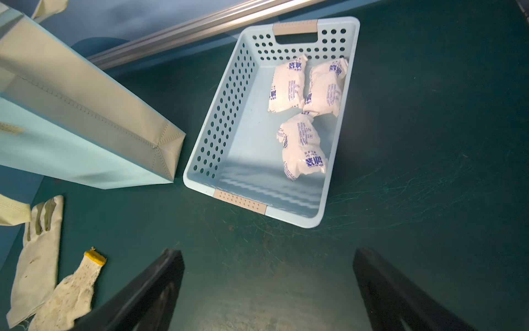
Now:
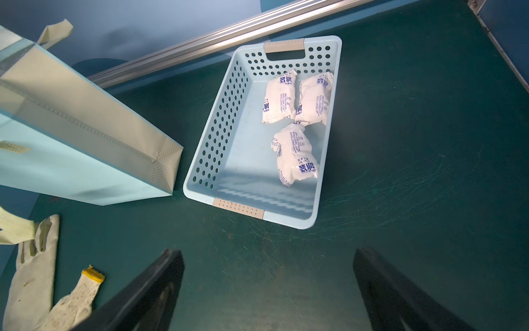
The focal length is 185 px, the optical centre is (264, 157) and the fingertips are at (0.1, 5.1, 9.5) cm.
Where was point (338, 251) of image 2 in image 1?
[342, 250]
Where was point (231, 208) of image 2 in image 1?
[231, 200]
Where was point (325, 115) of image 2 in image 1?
[337, 105]
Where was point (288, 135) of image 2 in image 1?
[296, 126]
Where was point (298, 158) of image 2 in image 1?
[305, 151]
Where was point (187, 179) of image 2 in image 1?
[188, 168]
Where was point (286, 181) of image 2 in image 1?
[291, 174]
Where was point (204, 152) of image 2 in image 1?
[206, 140]
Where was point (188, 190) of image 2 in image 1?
[188, 179]
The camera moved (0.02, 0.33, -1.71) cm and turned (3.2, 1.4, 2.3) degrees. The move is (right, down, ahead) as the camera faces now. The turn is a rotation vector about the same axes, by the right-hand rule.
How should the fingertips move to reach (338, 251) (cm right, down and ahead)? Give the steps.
Same point in image 1: (342, 250)
Lens distortion: small
Without the rotation = (342, 250) rotated by (-3.2, -1.4, -2.3) degrees = (343, 259)
Parallax in y = 259 - 251 = 8 px, too small to triangulate
Estimated depth: about 27.0 cm
Right of the camera: about 10.8 cm
Down from the camera: about 12.8 cm
From the fingertips = (right, down, depth) - fingertips = (10.8, 12.8, 27.0) - (0.1, 5.1, 9.5) = (10.7, 7.7, 17.5) cm
If I closed now, would that point be between the fingertips? no
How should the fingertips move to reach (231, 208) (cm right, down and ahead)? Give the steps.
Same point in image 1: (231, 200)
Lens distortion: small
Without the rotation = (231, 200) rotated by (-3.2, -1.4, -2.3) degrees = (228, 213)
Parallax in y = 213 - 208 = 5 px, too small to triangulate
Estimated depth: about 25.5 cm
Right of the camera: about -4.6 cm
Down from the camera: about 6.5 cm
From the fingertips = (right, down, depth) - fingertips = (-4.6, 6.5, 25.5) - (0.1, 5.1, 9.5) = (-4.7, 1.4, 16.0) cm
If I closed now, would that point be between the fingertips? no
